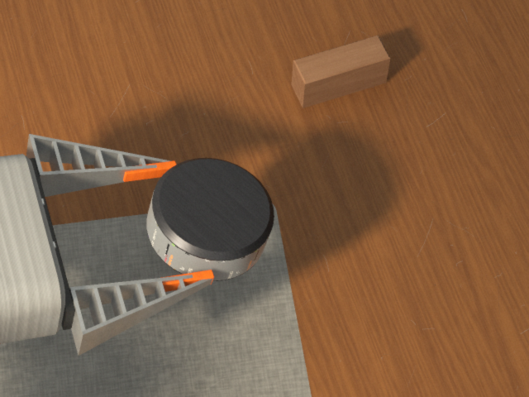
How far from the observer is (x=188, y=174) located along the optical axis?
0.894 metres

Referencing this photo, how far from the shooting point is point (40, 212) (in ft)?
2.740

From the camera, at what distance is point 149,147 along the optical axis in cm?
105.3

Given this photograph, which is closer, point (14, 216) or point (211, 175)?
point (14, 216)

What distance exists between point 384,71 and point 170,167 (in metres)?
0.248

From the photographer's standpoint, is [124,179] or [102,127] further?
[102,127]

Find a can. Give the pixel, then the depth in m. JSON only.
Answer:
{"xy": [210, 217], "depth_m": 0.877}

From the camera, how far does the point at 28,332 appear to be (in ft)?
2.708

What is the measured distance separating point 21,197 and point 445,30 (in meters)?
0.448

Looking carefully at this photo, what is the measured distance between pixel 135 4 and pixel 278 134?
181mm

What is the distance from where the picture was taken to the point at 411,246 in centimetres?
101.2

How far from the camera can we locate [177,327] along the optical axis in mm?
971

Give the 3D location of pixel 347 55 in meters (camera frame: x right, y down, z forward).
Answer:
(0.068, -0.117, 1.061)

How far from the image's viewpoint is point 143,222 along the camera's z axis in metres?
1.017

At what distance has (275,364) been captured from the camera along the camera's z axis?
958 millimetres

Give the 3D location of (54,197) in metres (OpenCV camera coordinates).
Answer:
(-0.167, -0.001, 1.027)

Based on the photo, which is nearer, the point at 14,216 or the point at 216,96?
the point at 14,216

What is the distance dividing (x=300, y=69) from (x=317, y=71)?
0.014 m
